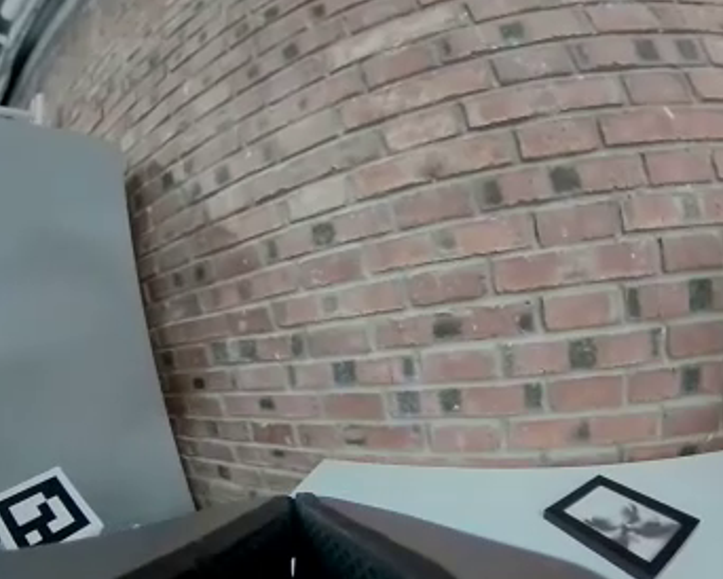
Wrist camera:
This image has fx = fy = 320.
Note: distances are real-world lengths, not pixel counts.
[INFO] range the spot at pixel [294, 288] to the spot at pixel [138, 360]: 0.400m
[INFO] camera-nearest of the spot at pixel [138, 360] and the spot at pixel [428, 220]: the spot at pixel [428, 220]
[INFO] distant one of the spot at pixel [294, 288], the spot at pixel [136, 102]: the spot at pixel [136, 102]
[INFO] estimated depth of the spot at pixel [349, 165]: 0.526m
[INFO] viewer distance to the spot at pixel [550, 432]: 0.447m
